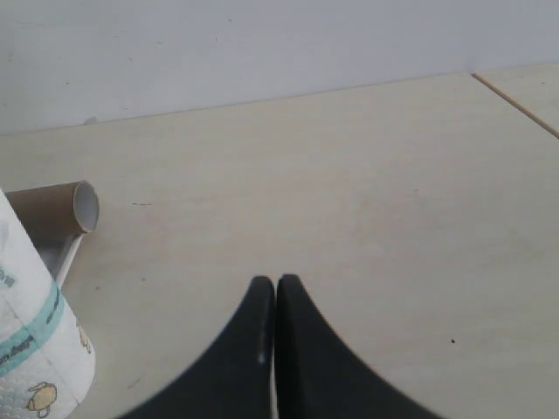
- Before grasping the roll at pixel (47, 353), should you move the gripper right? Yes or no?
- no
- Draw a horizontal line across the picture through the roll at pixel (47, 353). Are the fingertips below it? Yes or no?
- No.
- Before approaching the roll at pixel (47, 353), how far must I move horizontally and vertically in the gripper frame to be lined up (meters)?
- The gripper should go 0.138 meters left and 0.111 meters down.
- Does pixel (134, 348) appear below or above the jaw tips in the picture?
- Pixel (134, 348) appears below the jaw tips in the picture.
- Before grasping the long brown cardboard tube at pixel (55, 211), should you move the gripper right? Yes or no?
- no
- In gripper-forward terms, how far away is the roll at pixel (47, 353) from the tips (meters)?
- 0.112 meters.
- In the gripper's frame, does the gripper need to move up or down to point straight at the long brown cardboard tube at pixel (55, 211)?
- The gripper should go down.
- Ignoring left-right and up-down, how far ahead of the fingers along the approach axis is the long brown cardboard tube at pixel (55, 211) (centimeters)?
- I'd say 24.2 centimeters.
